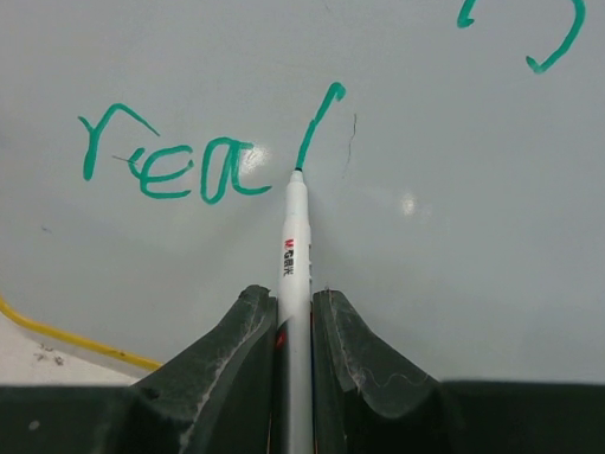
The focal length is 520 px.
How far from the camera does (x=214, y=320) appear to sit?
0.773 feet

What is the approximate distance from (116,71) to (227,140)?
48mm

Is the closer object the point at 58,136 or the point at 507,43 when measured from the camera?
the point at 507,43

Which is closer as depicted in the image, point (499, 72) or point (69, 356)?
point (499, 72)

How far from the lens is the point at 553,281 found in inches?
7.62

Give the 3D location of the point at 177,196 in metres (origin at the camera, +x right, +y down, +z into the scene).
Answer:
(-0.051, -0.012, 0.210)

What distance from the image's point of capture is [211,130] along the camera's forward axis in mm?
195

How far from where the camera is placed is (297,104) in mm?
184

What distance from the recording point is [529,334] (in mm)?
205

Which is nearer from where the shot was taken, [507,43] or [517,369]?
[507,43]

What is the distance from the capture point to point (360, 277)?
0.210 metres

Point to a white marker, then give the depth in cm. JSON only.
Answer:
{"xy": [293, 242], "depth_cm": 16.1}

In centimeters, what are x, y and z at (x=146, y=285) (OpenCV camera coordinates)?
(-7.1, 2.7, 23.4)

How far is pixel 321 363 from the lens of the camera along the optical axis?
10.0 centimetres

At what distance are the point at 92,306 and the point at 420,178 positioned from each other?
16.6 centimetres

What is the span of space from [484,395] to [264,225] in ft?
0.585

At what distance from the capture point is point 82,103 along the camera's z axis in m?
0.200

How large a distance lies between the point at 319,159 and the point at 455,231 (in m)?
0.058
